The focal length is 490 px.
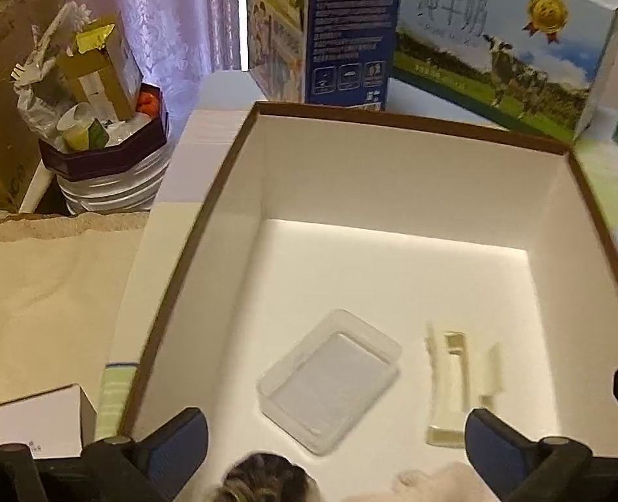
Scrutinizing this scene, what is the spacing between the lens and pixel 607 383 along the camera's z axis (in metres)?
0.235

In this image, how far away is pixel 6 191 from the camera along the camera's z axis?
0.859 meters

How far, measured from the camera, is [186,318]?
0.795 feet

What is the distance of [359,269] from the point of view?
38.5 centimetres

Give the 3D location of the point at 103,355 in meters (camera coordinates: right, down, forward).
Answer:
(-0.294, 0.142, 0.638)

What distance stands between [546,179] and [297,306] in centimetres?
21.8

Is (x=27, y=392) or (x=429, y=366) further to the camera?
(x=27, y=392)

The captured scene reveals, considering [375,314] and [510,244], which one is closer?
[375,314]

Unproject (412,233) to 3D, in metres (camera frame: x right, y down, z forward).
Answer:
(0.088, -0.016, 0.410)

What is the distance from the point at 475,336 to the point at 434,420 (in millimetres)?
88

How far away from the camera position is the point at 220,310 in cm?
31.2

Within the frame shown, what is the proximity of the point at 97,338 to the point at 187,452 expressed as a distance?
23.81 inches

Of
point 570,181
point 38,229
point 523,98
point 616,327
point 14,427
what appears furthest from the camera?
point 38,229

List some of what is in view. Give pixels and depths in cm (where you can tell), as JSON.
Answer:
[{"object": "dark furry scrunchie", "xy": [263, 494], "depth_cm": 22.9}, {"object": "clear plastic case", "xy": [328, 379]}, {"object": "brown-rimmed white box", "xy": [590, 191], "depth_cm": 28.9}, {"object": "milk box", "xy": [506, 60], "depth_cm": 50.5}]

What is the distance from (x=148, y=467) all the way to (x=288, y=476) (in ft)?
0.507

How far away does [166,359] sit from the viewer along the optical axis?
0.216 metres

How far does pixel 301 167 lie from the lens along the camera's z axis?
37.8 centimetres

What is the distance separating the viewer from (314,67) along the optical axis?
1.406 ft
